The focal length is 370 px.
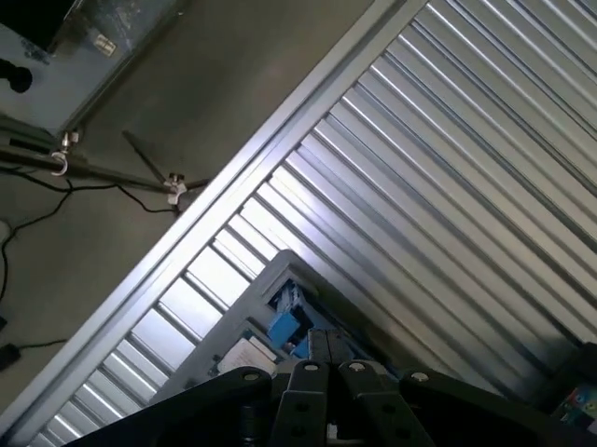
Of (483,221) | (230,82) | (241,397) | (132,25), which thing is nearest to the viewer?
(241,397)

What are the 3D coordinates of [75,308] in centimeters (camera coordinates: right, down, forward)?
(-71.0, 25.9, 115.9)

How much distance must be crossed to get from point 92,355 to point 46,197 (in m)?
1.05

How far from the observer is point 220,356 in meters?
0.33

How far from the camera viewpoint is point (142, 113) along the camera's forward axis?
45.41 inches

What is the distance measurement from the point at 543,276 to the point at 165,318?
357 mm

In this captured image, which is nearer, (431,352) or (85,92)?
(431,352)

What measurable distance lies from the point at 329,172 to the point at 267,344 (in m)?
0.17

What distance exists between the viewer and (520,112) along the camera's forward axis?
0.34 meters

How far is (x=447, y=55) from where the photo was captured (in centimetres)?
34.5

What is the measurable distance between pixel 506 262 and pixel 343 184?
170 millimetres

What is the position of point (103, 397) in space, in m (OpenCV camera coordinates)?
(-0.182, 0.159, 0.340)

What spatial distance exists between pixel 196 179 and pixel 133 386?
878mm

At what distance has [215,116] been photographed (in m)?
1.15

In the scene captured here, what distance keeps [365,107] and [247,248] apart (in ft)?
0.56

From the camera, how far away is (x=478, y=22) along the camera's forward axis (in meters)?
0.35

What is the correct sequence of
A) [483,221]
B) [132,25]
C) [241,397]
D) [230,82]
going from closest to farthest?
[241,397] → [483,221] → [132,25] → [230,82]

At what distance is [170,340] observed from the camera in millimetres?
341

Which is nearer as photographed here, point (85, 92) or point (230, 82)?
point (85, 92)

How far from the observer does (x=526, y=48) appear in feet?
1.13

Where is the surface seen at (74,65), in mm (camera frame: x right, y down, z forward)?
(-618, -448, 1001)

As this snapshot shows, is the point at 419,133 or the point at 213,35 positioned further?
the point at 213,35

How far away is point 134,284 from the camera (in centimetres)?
33.9
